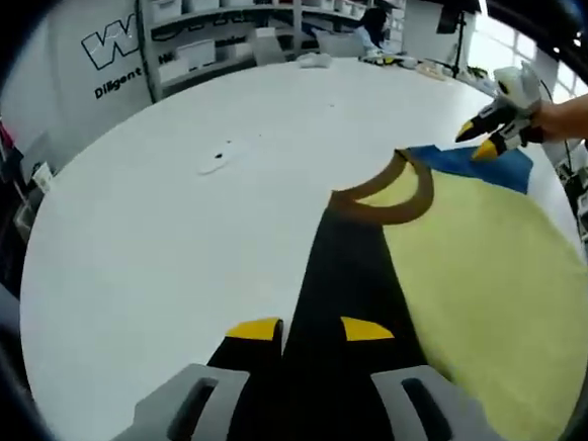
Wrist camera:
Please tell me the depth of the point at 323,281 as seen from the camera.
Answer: 13.6 centimeters
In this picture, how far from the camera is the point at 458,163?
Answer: 22.3 centimeters
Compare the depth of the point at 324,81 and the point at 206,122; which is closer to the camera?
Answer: the point at 206,122
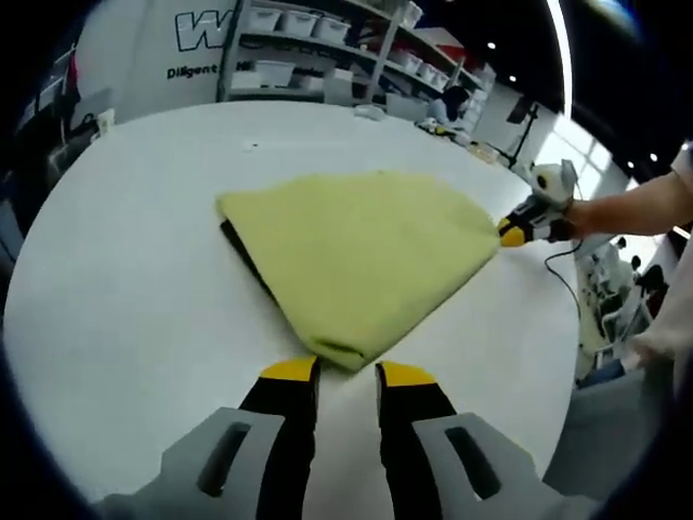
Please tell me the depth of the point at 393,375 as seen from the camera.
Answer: 8.9 centimeters
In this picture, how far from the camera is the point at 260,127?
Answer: 42.8 centimeters
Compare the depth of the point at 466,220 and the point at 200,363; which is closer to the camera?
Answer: the point at 200,363
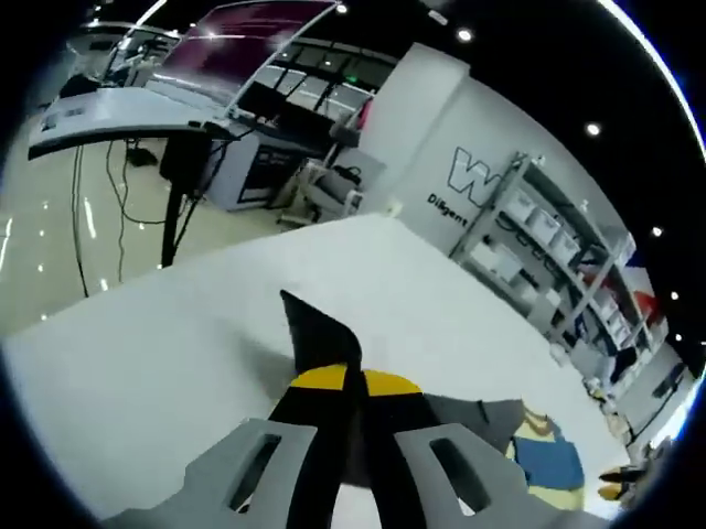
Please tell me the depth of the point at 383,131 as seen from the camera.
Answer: 218.9 centimeters
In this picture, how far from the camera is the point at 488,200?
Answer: 228.0 centimeters
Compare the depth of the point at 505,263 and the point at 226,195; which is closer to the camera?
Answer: the point at 226,195
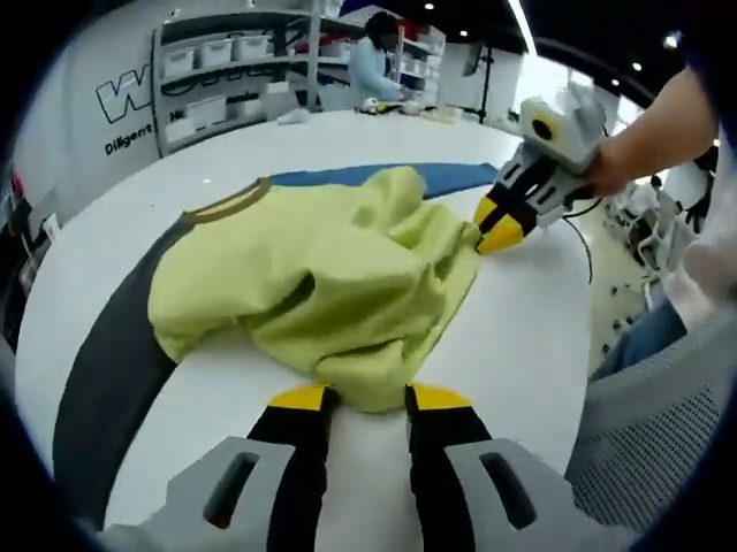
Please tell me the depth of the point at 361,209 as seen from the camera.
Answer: 19.6 centimeters
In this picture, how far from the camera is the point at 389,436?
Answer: 10.6 centimeters
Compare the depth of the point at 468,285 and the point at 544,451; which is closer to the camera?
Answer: the point at 544,451
